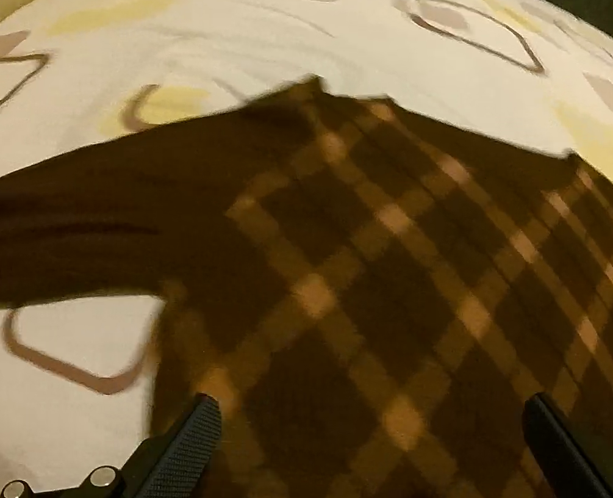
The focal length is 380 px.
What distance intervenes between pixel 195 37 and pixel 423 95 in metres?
0.259

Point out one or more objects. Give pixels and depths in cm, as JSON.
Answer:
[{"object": "patterned bedsheet", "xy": [258, 24], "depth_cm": 39.3}, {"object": "brown plaid garment", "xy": [399, 281], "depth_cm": 19.2}]

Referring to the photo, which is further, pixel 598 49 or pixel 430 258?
pixel 598 49

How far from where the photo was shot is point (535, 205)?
0.242 m

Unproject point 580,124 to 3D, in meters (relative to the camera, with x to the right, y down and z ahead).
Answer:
(0.336, -0.173, 0.364)

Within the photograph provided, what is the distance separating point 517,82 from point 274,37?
30.4cm

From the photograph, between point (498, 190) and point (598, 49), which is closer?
point (498, 190)

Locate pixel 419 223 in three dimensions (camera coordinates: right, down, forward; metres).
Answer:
(0.067, -0.016, 0.217)

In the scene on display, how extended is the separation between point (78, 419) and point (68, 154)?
0.601 feet

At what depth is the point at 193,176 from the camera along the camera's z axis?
222 mm

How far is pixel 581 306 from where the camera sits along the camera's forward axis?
19.4 centimetres

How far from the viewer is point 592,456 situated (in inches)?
2.21

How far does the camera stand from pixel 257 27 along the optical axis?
0.385 m

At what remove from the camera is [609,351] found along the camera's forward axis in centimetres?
17.6

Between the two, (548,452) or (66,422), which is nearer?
(548,452)

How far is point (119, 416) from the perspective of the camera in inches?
5.66

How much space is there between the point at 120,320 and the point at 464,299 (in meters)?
0.182

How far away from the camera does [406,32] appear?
42.8 centimetres
